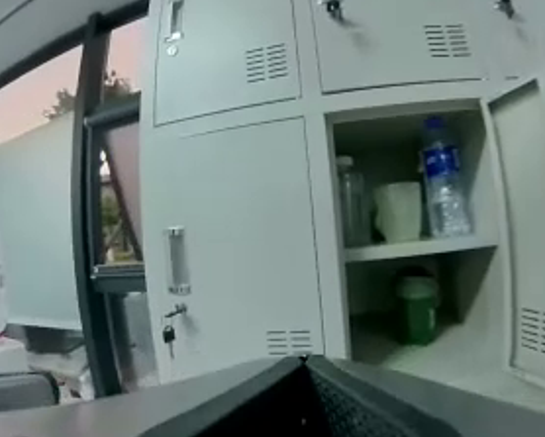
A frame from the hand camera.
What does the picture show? A bank of light grey lockers beside a window, with one door open to show bottles, a pale cup and a green container inside.
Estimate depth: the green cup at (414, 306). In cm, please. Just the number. 51.1
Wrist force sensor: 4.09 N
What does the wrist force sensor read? The wrist force sensor reads 4.09 N.
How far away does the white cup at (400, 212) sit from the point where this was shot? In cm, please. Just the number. 45.7
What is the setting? It is an indoor space with metal lockers next to a window.
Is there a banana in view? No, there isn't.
